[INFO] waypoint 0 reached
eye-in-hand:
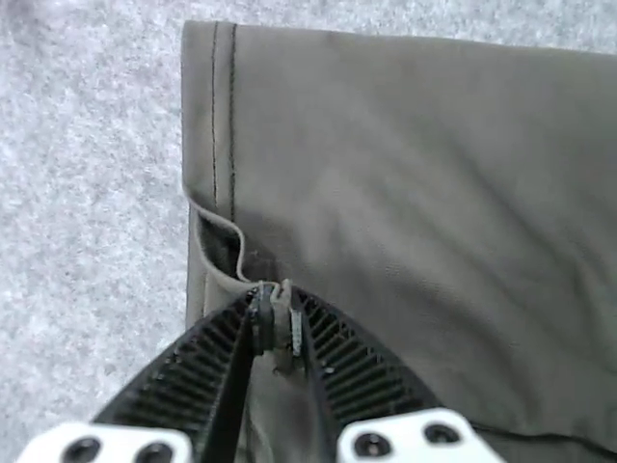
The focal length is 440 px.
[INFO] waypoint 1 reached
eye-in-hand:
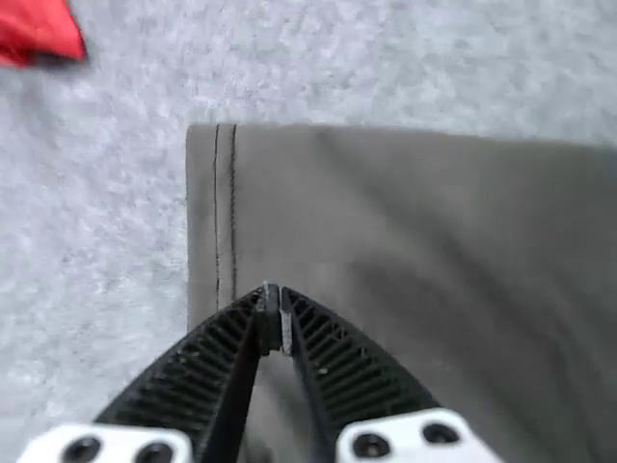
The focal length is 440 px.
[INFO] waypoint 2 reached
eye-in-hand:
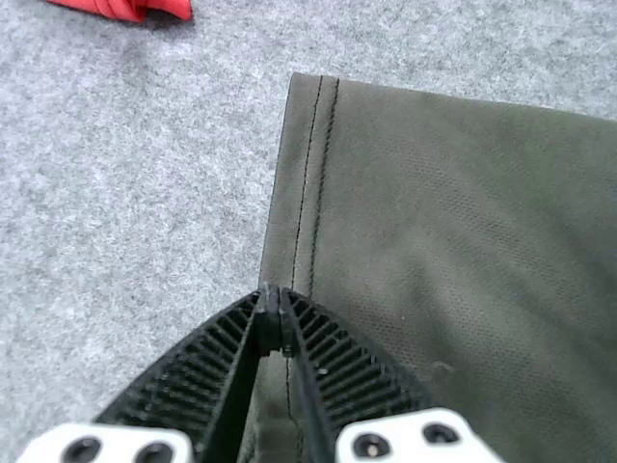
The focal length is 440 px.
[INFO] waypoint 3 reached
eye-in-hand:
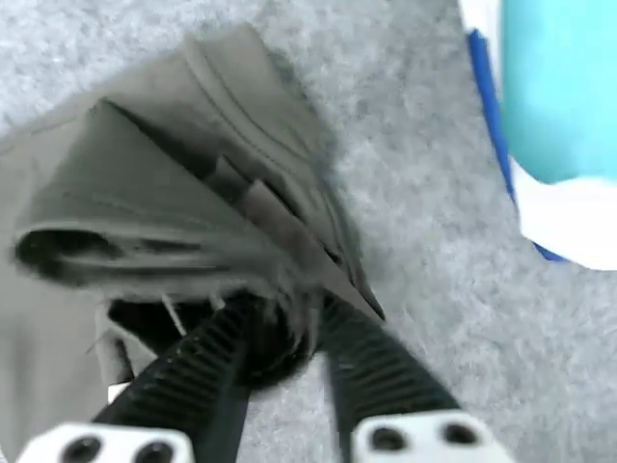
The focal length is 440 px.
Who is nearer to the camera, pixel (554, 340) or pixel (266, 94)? pixel (266, 94)
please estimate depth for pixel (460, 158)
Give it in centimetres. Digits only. 19.6
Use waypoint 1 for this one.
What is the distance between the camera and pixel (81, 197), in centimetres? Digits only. 18.5
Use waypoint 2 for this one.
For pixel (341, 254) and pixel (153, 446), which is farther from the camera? pixel (341, 254)
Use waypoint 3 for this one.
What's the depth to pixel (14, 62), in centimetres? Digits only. 17.6
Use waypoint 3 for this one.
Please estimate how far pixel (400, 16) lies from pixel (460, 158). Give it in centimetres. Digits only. 6.6
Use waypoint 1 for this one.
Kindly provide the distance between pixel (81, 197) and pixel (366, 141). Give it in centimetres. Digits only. 12.0
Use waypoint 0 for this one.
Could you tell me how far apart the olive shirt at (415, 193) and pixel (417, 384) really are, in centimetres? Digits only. 8.1
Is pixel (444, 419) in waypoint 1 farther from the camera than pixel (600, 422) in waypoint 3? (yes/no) no
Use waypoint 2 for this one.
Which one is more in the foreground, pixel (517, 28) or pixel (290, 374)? pixel (290, 374)
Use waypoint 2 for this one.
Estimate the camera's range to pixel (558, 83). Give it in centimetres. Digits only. 17.3
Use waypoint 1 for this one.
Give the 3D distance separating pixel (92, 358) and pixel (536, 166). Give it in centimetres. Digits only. 18.8
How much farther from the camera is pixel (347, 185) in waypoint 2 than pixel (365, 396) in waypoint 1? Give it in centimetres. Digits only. 7.7
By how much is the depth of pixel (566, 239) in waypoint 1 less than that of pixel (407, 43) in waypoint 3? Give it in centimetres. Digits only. 2.5
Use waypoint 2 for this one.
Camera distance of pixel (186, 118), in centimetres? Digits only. 18.9
